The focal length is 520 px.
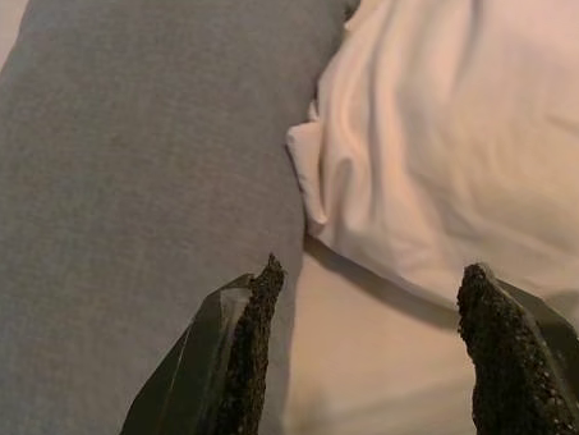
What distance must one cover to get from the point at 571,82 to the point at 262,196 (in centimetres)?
16.7

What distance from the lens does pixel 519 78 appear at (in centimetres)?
26.2

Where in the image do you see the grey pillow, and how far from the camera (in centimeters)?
(116,184), 27.0 centimeters

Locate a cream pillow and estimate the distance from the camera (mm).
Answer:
[524, 146], 253 mm

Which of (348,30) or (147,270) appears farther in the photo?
(348,30)

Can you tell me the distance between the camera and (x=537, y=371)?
74 millimetres

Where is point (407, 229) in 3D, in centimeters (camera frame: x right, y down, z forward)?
(6.7, 0.7, 29.1)

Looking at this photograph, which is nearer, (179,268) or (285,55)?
(179,268)

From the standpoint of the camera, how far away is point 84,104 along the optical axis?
0.984 feet

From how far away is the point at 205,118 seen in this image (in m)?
0.292

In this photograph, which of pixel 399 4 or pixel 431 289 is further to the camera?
pixel 399 4

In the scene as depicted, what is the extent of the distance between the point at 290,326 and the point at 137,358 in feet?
0.294

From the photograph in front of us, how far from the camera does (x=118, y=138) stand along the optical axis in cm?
28.3

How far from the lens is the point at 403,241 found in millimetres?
293

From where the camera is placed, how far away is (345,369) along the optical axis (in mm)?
332

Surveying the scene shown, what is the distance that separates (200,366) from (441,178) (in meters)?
0.225

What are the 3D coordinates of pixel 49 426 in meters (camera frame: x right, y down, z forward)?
(-0.107, 0.093, 0.236)

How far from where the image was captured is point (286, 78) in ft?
1.072

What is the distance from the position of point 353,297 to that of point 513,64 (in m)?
0.176
